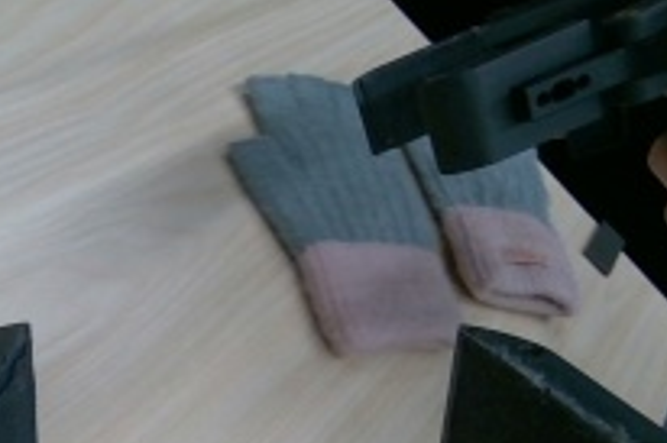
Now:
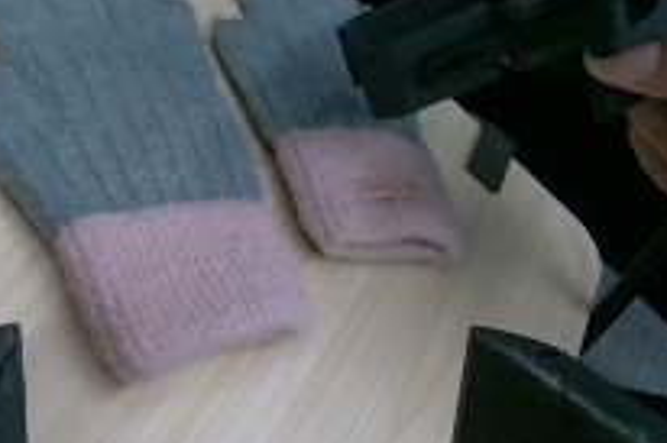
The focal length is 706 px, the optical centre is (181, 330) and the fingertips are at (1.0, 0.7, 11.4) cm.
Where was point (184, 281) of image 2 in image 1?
[385, 294]
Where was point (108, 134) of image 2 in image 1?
[334, 189]
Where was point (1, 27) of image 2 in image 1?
[266, 109]
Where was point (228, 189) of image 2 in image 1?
[412, 238]
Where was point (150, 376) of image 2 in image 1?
[362, 352]
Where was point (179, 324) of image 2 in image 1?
[383, 321]
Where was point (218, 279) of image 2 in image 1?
[407, 296]
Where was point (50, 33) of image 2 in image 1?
[296, 117]
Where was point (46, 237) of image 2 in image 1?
[293, 252]
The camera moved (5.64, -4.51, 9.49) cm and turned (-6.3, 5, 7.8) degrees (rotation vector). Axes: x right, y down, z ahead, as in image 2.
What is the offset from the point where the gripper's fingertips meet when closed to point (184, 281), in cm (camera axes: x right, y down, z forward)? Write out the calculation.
Same point in image 1: (385, 294)
Lens distortion: small
Corrected for the turn = (385, 294) rotated by (6.3, -5, -7.8) degrees = (310, 194)
Shift in x = 310 - 184 = 126 px
Pixels from centre = 310 - 181 = 129 px
Depth = (focal length · move right - pixels from centre · move ahead) / shift = (706 · 5.64 - 129 · 9.49) / 126 = (3981.84 - 1224.21) / 126 = 2757.63 / 126 = 21.9 cm
Right of the camera = (x - centre x) · depth / focal length = (184 - 181) · 21.9 / 706 = 0.1 cm
Down from the camera = (y - centre y) · depth / focal length = (281 - 330) · 21.9 / 706 = -1.5 cm
From the fingertips = (right, down, depth) - fingertips = (0.1, -1.5, 21.9) - (1.0, 0.7, 11.4) = (-0.9, -2.2, 10.5) cm
If I closed now, would that point be between the fingertips? no
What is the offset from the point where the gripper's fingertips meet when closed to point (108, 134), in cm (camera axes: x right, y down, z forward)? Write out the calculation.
Same point in image 1: (334, 189)
Lens distortion: small
Corrected for the turn = (334, 189) rotated by (6.3, -5, -7.8) degrees = (248, 93)
Shift in x = 248 - 108 = 140 px
Pixels from centre = 248 - 181 = 67 px
Depth = (focal length · move right - pixels from centre · move ahead) / shift = (706 · 5.64 - 67 · 9.49) / 140 = (3981.84 - 635.83) / 140 = 3346.01 / 140 = 23.9 cm
Right of the camera = (x - centre x) · depth / focal length = (108 - 181) · 23.9 / 706 = -2.5 cm
Down from the camera = (y - centre y) · depth / focal length = (134 - 330) · 23.9 / 706 = -6.6 cm
From the fingertips = (right, down, depth) - fingertips = (-2.5, -6.6, 23.9) - (1.0, 0.7, 11.4) = (-3.5, -7.3, 12.5) cm
If I closed now, would that point be between the fingertips? no
